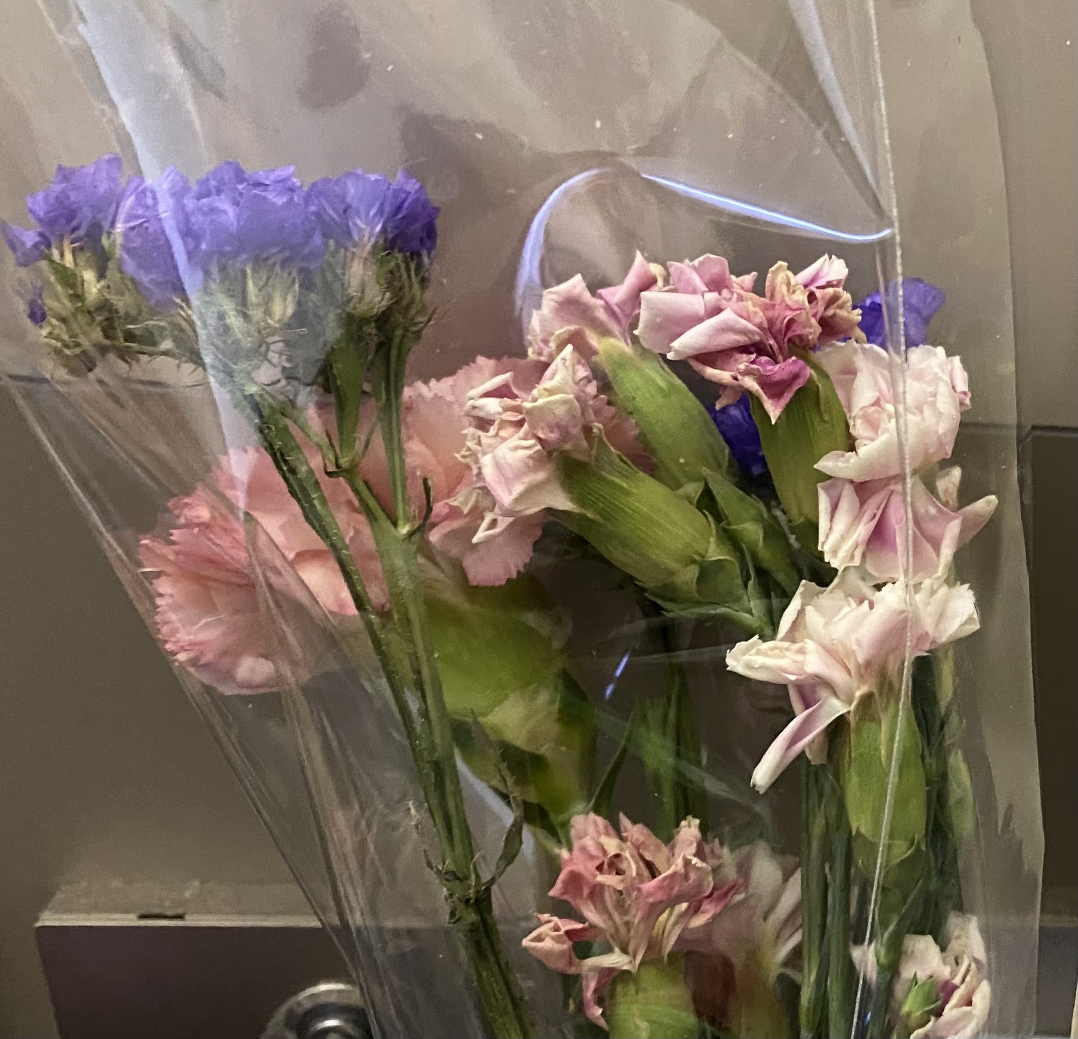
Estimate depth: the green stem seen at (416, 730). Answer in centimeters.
24.6 centimeters
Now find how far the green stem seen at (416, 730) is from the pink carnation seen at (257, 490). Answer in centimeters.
4.3 centimeters
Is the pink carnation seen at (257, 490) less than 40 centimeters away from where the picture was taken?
Yep
